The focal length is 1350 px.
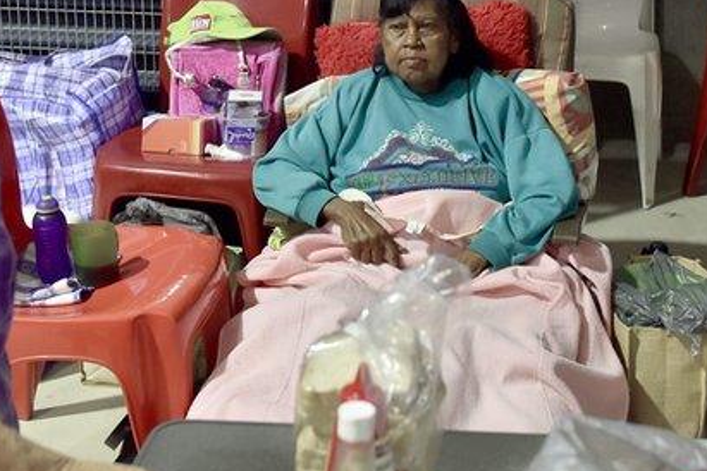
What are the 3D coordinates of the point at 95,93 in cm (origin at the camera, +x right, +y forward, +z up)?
(-69, 362, 38)

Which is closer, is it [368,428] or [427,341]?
[368,428]

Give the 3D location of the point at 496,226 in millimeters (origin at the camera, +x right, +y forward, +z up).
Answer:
(303, 2861, 21)

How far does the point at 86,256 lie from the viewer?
108 inches

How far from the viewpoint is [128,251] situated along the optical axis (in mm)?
2921

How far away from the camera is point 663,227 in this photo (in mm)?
4307

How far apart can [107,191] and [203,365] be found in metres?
0.73

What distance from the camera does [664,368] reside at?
279 cm

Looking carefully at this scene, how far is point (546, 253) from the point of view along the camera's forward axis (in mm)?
2894

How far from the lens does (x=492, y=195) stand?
9.82ft

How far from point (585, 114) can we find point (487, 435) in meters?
1.63

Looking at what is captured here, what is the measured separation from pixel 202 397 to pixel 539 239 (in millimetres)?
805

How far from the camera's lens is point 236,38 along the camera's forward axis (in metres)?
3.58

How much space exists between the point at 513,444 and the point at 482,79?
156 centimetres

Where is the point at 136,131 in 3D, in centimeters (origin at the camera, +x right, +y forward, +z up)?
(-57, 357, 28)

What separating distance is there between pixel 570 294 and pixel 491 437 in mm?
1179

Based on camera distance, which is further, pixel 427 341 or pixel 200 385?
pixel 200 385

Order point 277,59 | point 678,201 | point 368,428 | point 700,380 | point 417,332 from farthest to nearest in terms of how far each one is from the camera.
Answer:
1. point 678,201
2. point 277,59
3. point 700,380
4. point 417,332
5. point 368,428

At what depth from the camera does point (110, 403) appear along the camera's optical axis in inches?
128

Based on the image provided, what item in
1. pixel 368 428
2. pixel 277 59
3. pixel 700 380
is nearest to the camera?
pixel 368 428

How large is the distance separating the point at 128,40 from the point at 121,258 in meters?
1.13

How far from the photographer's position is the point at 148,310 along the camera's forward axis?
266 cm

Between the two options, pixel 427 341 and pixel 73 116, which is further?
pixel 73 116
